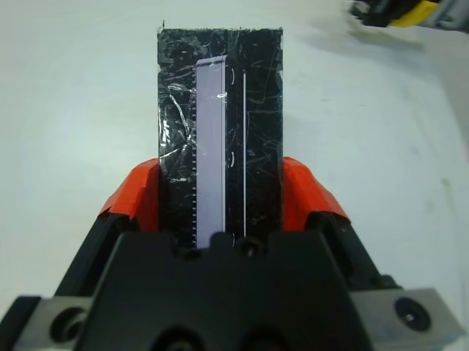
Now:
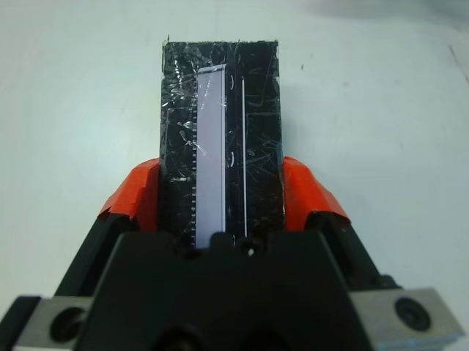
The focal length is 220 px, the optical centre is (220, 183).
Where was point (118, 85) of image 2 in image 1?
[142, 61]
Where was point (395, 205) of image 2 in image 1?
[349, 185]
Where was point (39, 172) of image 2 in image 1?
[60, 112]
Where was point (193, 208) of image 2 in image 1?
moved
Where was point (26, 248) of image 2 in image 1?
[35, 171]
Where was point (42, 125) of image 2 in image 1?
[69, 77]
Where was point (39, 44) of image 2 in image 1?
[76, 17]
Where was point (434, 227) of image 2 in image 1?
[377, 204]
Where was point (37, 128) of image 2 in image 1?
[64, 79]
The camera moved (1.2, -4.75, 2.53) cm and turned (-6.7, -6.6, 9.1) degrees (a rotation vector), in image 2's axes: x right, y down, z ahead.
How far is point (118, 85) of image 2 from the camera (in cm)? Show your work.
Same point in image 1: (142, 61)
Lens distortion: small
Corrected for the turn = (142, 61) rotated by (6.7, 6.6, -9.1) degrees = (144, 44)
Parallax in y = 44 − 85 = -41 px
Pixels from centre = 44 − 183 = -139 px
Depth = (focal length × move down − pixels from centre × move ahead) ÷ parallax = (220 × (-4.75) − (-139) × 2.53) ÷ (-41) = (-1045 − (-351.67)) ÷ (-41) = -693.33 ÷ (-41) = 16.9 cm
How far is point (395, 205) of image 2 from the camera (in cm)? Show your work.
Same point in image 1: (349, 185)
Lens distortion: small
Corrected for the turn = (349, 185) rotated by (6.7, 6.6, -9.1) degrees = (384, 134)
Parallax in y = 134 − 205 = -71 px
Pixels from centre = 134 − 183 = -49 px
Depth = (focal length × move down − pixels from centre × move ahead) ÷ parallax = (220 × (-4.75) − (-49) × 2.53) ÷ (-71) = (-1045 − (-123.97)) ÷ (-71) = -921.03 ÷ (-71) = 13.0 cm
